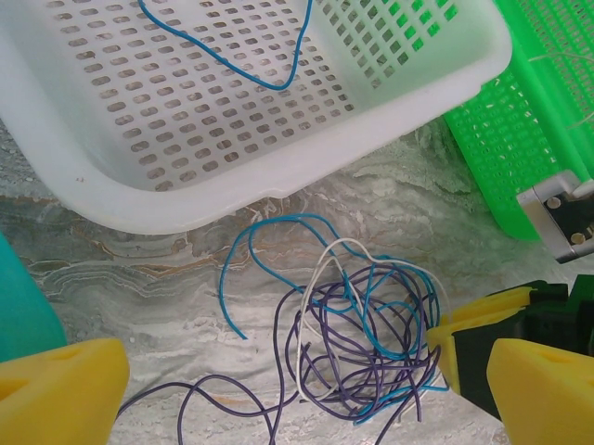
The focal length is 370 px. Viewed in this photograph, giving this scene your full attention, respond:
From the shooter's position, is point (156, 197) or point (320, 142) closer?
point (156, 197)

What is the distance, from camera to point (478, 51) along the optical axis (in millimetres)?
222

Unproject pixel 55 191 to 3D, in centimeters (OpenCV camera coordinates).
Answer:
(-7.0, -0.9, 10.3)

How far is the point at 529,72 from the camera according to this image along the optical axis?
231 mm

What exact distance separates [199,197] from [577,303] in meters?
0.18

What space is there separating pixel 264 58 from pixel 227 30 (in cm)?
3.3

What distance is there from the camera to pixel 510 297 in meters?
0.22

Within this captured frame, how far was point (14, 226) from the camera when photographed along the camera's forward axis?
185 mm

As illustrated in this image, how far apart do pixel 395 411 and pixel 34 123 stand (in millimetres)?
236

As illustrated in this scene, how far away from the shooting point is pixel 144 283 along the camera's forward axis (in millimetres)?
201

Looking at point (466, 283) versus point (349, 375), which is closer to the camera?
point (349, 375)

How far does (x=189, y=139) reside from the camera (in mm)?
230

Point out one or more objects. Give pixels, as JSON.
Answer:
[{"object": "tangled cables", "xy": [362, 343]}]

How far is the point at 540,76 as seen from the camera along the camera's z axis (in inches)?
16.42

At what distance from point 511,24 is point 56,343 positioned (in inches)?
20.90

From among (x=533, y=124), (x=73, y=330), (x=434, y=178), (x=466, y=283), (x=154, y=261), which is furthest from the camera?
(x=434, y=178)

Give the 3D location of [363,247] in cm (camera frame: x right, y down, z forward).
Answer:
(4.4, 1.7, 26.2)

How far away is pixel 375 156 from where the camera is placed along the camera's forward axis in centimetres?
29.3
